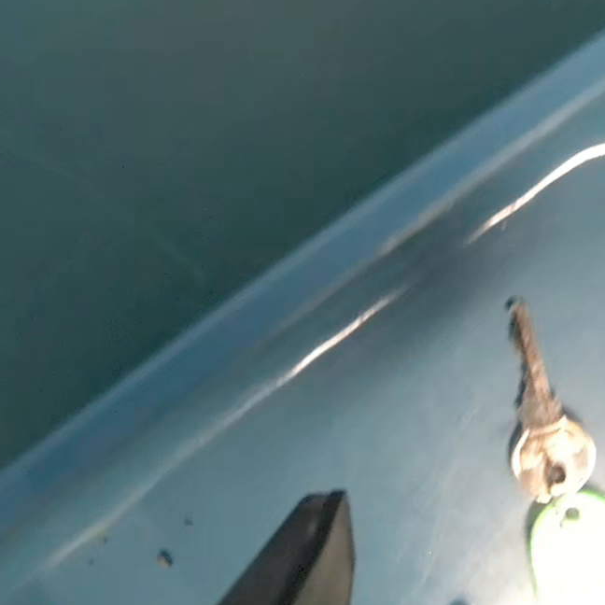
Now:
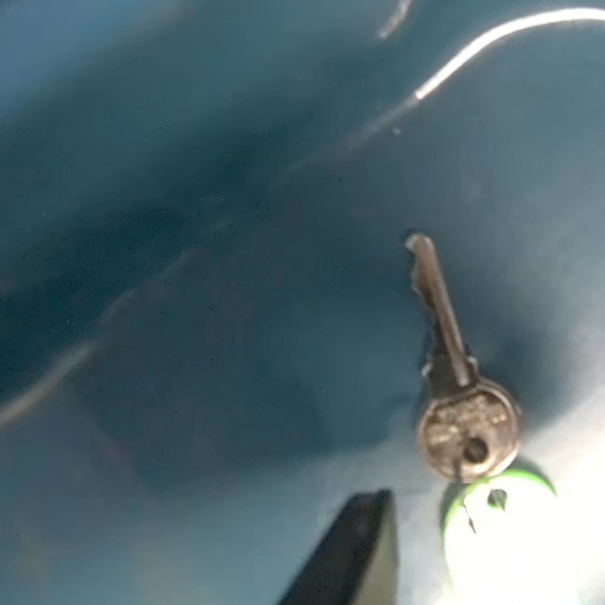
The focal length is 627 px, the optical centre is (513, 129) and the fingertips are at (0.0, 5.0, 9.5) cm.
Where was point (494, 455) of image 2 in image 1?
[571, 479]
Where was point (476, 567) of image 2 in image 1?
[555, 573]
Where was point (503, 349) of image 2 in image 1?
[578, 394]
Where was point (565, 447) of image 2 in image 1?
out of view
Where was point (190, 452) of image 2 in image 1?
[342, 469]
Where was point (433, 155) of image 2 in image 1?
[530, 243]
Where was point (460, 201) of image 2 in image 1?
[549, 278]
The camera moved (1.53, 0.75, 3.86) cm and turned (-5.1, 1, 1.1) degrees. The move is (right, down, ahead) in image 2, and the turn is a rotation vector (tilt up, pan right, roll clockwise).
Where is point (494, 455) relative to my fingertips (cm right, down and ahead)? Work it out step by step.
In image 1: (571, 479)
Lens distortion: small
With the camera's turn undone = (571, 479) rotated by (5.1, -1, -1.1) degrees = (564, 408)
Shift in x = 564 − 494 = 70 px
Pixels from centre = 564 − 513 = 51 px
Depth = (focal length × move right − pixels from centre × move ahead) ÷ shift = (627 × 1.53 − 51 × 3.86) ÷ 70 = (959.31 − 196.86) ÷ 70 = 762.45 ÷ 70 = 10.9 cm
Right of the camera ≈ -0.3 cm
Down from the camera ≈ 5.3 cm
From the fingertips = (right, down, depth) − fingertips = (-0.3, 5.3, 10.9) − (0.0, 5.0, 9.5) = (-0.3, 0.3, 1.4) cm
Between the fingers? maybe
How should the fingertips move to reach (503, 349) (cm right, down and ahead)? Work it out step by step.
In image 1: (578, 394)
Lens distortion: small
With the camera's turn undone = (578, 394) rotated by (5.1, -1, -1.1) degrees = (569, 329)
Shift in x = 569 − 503 = 66 px
Pixels from centre = 569 − 513 = 56 px
Depth = (focal length × move right − pixels from centre × move ahead) ÷ shift = (627 × 1.53 − 56 × 3.86) ÷ 66 = (959.31 − 216.16) ÷ 66 = 743.15 ÷ 66 = 11.3 cm
Right of the camera ≈ -0.2 cm
Down from the camera ≈ 3.7 cm
From the fingertips = (right, down, depth) − fingertips = (-0.2, 3.7, 11.3) − (0.0, 5.0, 9.5) = (-0.2, -1.3, 1.8) cm
Between the fingers? no
